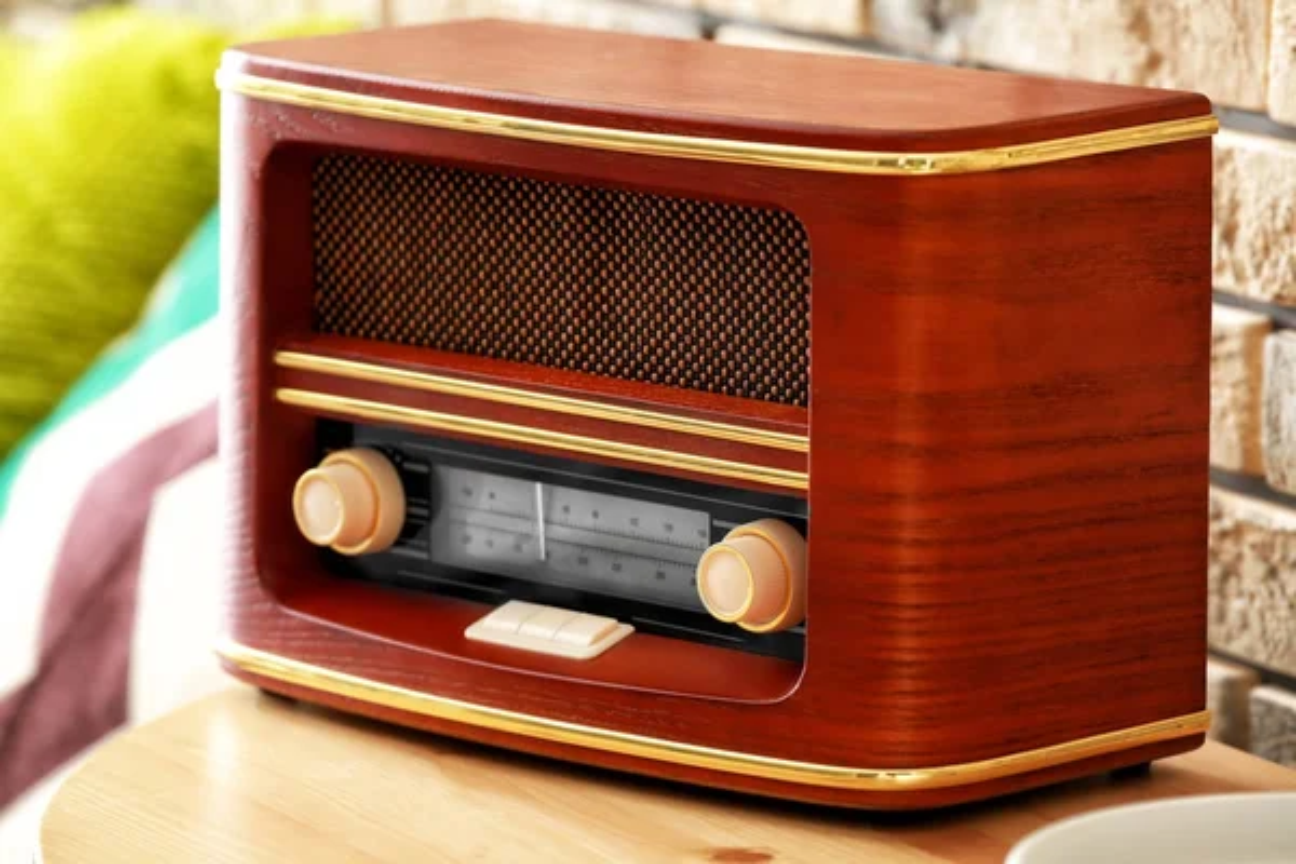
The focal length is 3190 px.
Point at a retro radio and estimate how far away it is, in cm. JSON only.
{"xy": [720, 402], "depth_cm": 100.5}
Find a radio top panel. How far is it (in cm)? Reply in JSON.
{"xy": [705, 91], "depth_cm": 101.4}
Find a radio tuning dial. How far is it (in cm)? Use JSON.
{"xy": [757, 577], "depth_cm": 99.3}
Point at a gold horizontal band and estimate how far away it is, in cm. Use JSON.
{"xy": [718, 147], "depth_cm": 96.6}
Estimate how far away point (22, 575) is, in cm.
134.1
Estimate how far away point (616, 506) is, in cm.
104.4
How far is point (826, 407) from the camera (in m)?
0.97
